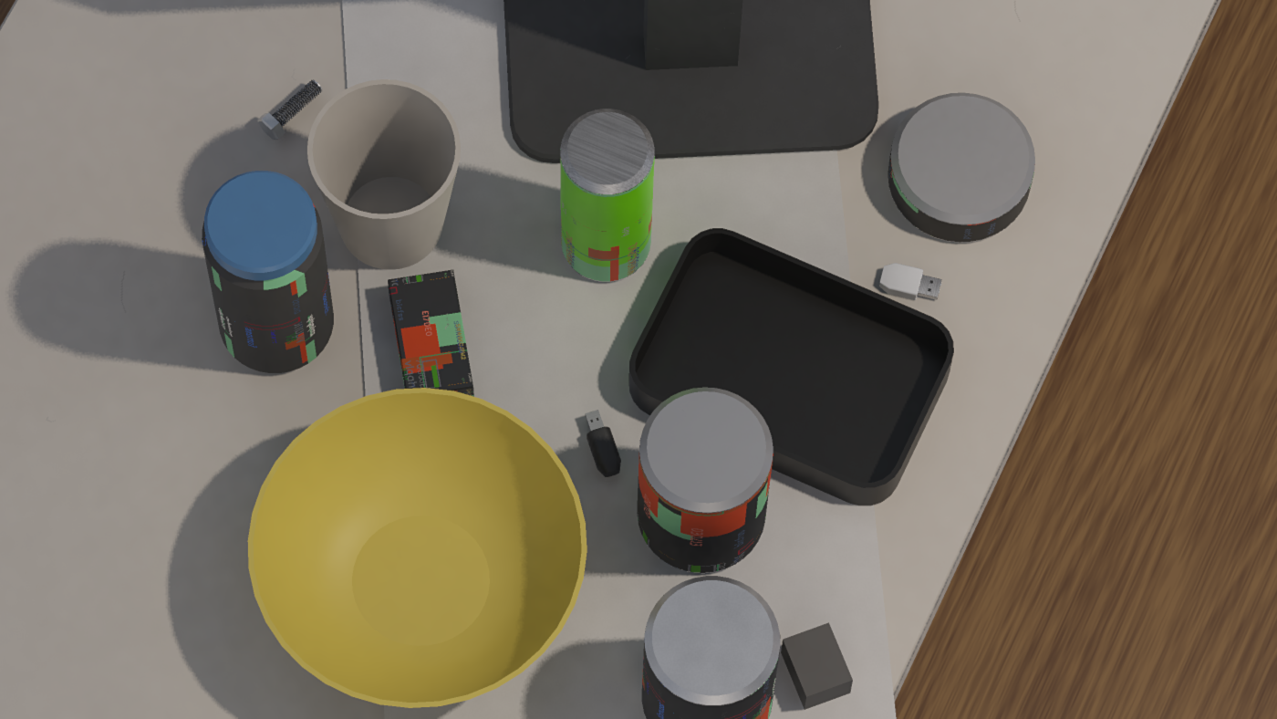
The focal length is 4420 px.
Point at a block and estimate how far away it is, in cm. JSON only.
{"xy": [816, 666], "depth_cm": 248.3}
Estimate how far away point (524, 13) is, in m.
2.649
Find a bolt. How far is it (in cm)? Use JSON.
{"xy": [288, 110], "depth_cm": 262.4}
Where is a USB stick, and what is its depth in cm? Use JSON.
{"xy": [908, 282], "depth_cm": 259.0}
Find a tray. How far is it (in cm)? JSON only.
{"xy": [797, 360], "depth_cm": 257.5}
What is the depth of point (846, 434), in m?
2.558
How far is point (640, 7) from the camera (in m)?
2.652
